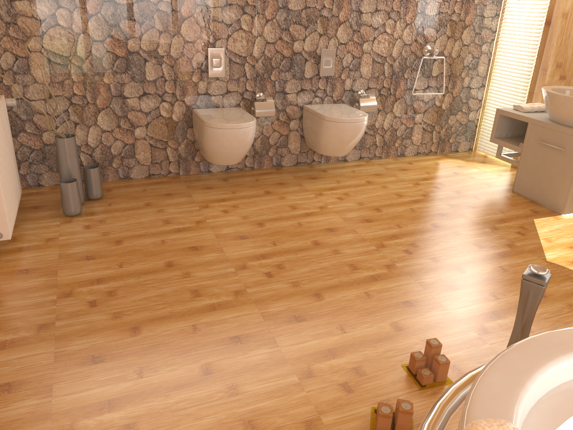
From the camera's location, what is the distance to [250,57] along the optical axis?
11.9ft

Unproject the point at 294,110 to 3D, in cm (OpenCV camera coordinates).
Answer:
(6, -83, 391)

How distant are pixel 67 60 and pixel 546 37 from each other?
356 centimetres

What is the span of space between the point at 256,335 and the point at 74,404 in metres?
0.72

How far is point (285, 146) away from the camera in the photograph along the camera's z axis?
4010 mm

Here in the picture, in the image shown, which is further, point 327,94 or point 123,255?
point 327,94

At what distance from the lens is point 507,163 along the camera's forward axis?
4459mm

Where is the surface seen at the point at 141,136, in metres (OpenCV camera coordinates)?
(-1.04, -0.56, 3.55)

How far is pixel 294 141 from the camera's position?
4.02 m

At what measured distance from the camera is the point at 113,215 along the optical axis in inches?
121

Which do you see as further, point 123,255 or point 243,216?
point 243,216

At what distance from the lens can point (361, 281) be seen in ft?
8.14

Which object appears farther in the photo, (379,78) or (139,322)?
(379,78)

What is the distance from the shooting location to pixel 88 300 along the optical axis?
2.23m

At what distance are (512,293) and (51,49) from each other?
305cm

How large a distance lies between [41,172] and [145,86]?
0.92m

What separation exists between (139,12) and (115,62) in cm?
37

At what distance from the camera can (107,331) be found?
204cm

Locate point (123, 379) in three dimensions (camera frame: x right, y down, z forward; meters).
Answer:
(-0.59, 0.59, 1.79)

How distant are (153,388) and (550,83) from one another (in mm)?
3757

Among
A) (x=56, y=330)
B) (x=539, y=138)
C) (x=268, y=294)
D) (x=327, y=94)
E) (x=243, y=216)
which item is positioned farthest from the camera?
(x=327, y=94)

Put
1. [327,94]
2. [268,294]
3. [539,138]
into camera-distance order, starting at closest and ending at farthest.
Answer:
[268,294] → [539,138] → [327,94]

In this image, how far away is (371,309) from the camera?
226cm
